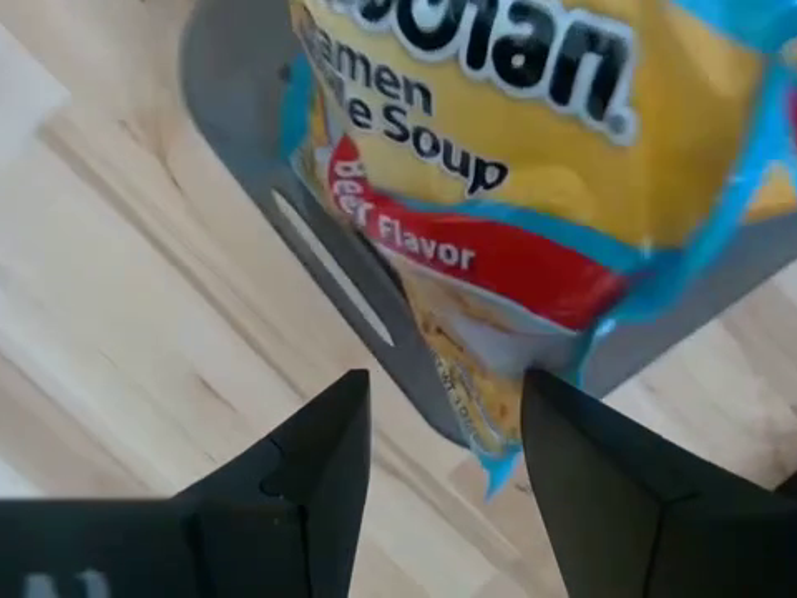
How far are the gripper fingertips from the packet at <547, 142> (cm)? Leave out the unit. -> 5.3
